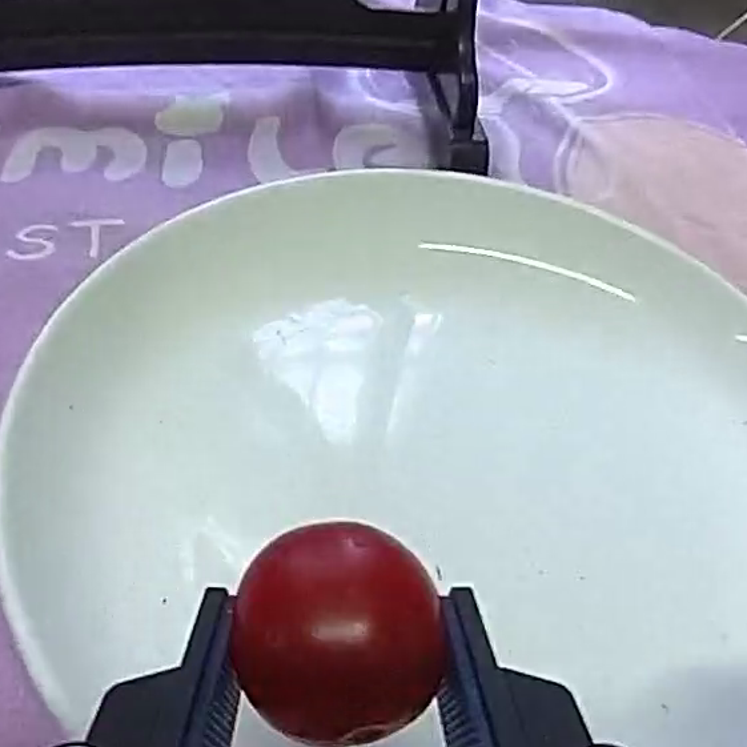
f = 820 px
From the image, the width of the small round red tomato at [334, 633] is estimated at 29 millimeters.
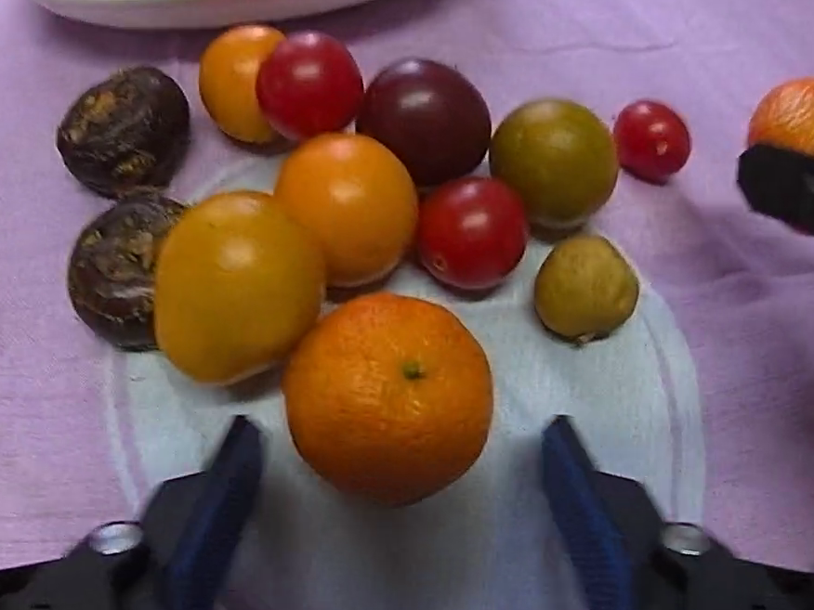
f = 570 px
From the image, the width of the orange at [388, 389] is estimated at 41 millimeters.
